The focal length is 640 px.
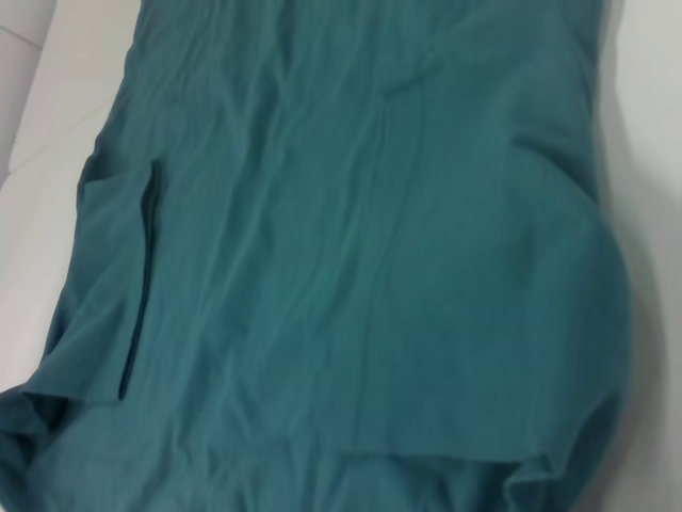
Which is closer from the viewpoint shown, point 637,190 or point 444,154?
point 637,190

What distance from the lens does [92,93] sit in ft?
2.31

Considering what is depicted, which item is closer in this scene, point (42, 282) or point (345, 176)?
point (345, 176)

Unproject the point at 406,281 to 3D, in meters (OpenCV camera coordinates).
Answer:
(0.026, 0.010, 0.282)

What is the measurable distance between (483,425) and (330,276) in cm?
11.6

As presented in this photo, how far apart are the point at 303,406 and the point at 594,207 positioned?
15.8 cm

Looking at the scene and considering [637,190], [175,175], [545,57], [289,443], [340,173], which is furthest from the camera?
[175,175]

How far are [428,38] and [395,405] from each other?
180mm

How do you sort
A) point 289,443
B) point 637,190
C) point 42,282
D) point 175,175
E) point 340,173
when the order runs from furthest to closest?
1. point 42,282
2. point 175,175
3. point 340,173
4. point 289,443
5. point 637,190

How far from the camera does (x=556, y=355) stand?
22.0 cm

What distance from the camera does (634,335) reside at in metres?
0.21

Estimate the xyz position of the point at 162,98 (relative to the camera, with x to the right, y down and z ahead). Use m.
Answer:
(-0.156, -0.136, 0.549)

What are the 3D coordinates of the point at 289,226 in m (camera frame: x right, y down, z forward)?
(-0.032, -0.018, 0.361)

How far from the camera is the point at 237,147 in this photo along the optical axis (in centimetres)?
42.9

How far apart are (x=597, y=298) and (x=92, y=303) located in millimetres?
394

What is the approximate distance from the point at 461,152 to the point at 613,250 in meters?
0.09

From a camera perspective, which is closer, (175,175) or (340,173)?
(340,173)

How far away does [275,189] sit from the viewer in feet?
1.25

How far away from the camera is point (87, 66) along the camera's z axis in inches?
29.32

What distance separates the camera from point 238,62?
470 mm

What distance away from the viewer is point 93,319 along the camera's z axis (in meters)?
0.48

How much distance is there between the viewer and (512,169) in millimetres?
258

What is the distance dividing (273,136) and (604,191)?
0.22 meters
